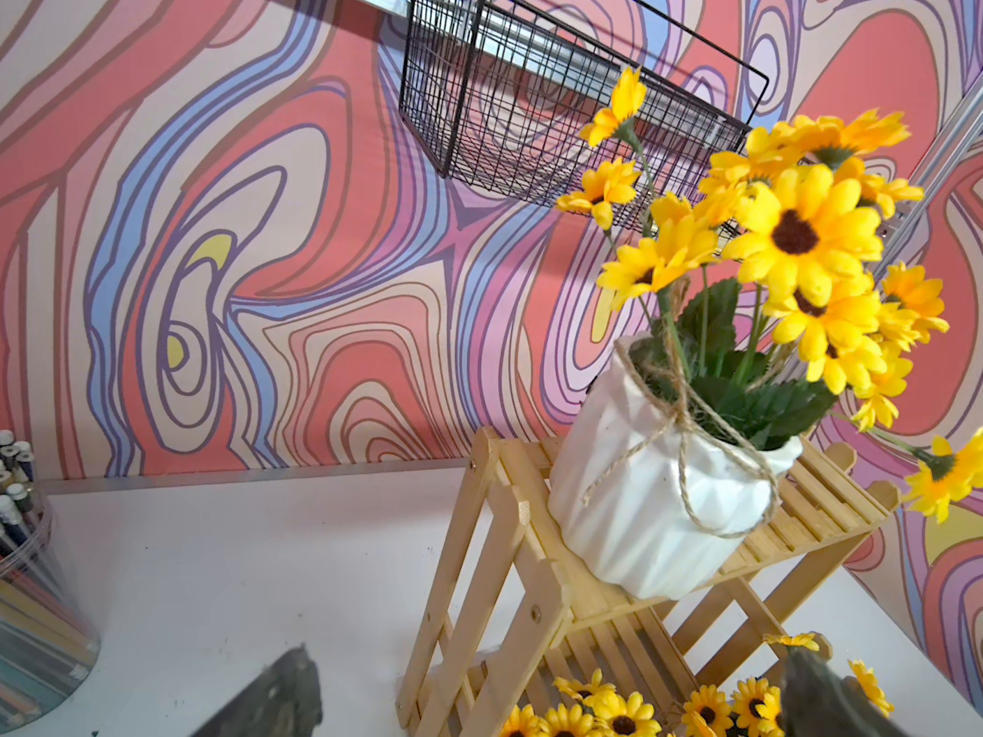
Of the two sideways gaps around the top tier at <828, 510>, is the gap to the left border the larger one?
Yes

A robot must accept the correct claim about distance to the camera. Which does it accept: the top tier at <828, 510> is nearer or the twine at <679, 420> is nearer?
The twine is nearer

Would a student be correct in claiming the camera is closer to the twine at <679, 420> than to the top tier at <828, 510>?
Yes

The top tier at <828, 510> would end up on which side, right or left, if the picture were turned through 360°?
Right

